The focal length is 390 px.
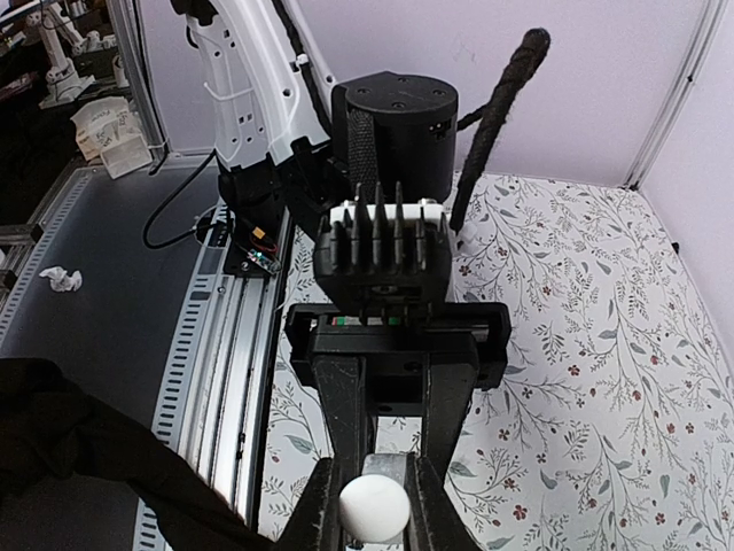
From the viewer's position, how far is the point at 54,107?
0.87 meters

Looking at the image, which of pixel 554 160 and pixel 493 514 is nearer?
pixel 493 514

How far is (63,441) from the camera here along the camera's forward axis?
0.949 ft

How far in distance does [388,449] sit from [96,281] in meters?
0.49

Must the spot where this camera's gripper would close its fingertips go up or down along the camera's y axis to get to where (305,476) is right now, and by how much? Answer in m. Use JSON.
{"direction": "down", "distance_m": 0.161}

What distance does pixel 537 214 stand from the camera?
0.63 meters

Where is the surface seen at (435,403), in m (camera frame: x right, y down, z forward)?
(0.025, 0.049, 0.139)

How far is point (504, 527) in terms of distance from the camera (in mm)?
335

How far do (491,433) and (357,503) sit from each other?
0.39 meters

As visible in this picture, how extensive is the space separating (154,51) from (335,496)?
73.9cm

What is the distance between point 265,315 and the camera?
0.49 metres

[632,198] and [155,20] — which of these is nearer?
[155,20]

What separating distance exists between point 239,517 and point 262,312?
0.832 ft

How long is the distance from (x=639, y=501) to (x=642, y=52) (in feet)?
2.40

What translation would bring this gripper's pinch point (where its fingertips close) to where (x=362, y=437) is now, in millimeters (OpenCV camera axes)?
(-3, 10, 45)

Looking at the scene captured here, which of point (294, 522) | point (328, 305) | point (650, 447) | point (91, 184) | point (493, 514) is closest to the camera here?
point (294, 522)

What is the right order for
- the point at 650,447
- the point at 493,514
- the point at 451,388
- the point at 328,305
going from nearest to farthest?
1. the point at 451,388
2. the point at 328,305
3. the point at 493,514
4. the point at 650,447

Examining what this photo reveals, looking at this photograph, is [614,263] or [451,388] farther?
[614,263]

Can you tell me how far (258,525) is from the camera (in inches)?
13.05

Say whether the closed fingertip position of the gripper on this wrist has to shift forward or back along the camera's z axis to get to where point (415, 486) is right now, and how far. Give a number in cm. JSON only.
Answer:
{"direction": "back", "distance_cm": 1.9}

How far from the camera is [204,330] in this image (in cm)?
46.9

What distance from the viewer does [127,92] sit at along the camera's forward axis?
0.91m

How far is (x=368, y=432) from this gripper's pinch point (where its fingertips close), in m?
0.06

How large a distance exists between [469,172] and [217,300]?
45.5cm

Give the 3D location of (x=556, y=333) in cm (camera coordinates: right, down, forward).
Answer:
(25.6, 8.2, 48.5)

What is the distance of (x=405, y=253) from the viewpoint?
0.304 feet

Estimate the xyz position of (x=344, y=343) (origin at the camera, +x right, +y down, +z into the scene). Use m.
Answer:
(-0.010, 0.029, 0.157)
